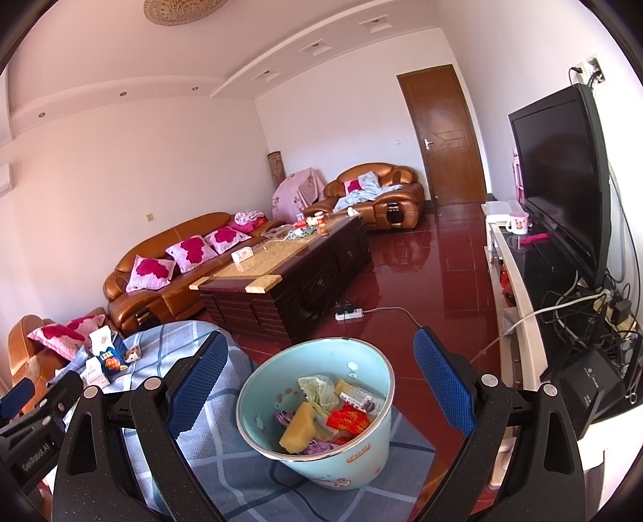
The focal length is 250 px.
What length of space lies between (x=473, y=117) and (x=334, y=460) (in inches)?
155.32

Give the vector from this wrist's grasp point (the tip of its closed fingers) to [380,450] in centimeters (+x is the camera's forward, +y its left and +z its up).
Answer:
(13.5, -8.5, -22.3)

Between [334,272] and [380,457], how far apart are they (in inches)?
55.72

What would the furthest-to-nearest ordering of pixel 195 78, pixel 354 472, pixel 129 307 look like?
pixel 195 78 → pixel 129 307 → pixel 354 472

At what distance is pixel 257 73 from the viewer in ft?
9.796

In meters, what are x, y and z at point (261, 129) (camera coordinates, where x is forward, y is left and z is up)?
(4.202, 1.083, 2.582)

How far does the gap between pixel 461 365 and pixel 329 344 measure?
0.326 metres

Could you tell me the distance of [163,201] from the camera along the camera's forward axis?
269.5 centimetres

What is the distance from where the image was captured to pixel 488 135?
2199mm

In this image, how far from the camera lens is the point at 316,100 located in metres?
3.531

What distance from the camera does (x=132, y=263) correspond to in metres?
2.085

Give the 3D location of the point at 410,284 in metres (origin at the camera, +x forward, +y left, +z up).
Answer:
(1.620, -0.630, -0.146)

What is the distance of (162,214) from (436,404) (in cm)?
331.1

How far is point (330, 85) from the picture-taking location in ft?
10.891

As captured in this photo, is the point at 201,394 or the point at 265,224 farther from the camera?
the point at 265,224

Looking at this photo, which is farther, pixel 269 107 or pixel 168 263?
pixel 269 107

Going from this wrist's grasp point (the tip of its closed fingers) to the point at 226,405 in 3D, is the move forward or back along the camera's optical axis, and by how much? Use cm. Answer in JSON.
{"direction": "forward", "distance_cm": 15.5}

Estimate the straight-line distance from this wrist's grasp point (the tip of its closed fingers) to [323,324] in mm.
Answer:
1391

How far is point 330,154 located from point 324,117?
66.9 cm

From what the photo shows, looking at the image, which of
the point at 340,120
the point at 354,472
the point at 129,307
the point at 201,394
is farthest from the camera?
the point at 340,120

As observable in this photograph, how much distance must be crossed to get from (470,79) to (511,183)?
61.45 inches

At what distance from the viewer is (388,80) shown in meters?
2.896

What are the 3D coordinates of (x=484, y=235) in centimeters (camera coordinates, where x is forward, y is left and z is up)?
(196.9, -157.4, 26.7)

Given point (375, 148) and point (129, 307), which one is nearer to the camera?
point (129, 307)

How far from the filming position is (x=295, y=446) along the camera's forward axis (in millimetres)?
271

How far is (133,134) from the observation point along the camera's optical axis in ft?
7.361

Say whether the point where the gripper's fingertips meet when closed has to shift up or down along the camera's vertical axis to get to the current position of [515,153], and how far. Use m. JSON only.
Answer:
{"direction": "up", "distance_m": 0.682}
